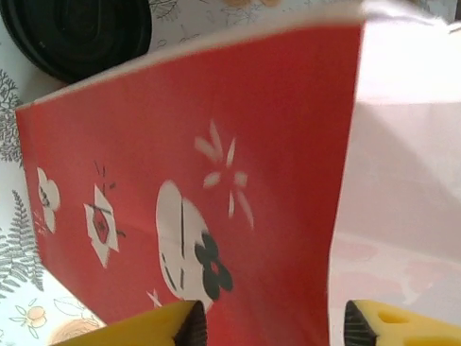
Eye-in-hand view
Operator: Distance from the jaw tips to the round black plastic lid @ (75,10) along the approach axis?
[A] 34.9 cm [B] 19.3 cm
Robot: [B] 19.3 cm
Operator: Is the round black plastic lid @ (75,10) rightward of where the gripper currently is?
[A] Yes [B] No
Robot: [B] No
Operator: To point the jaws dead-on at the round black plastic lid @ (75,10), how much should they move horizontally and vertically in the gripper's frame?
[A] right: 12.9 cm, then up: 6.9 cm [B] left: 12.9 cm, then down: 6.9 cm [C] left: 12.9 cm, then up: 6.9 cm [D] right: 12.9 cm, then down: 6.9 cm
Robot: [C] left: 12.9 cm, then up: 6.9 cm
